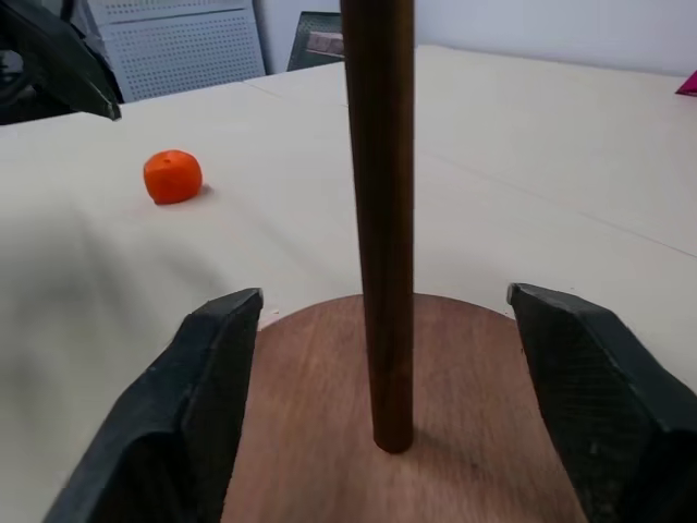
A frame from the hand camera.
(1) the small orange fruit, width
Give it in centimetres.
Solution: 4.1
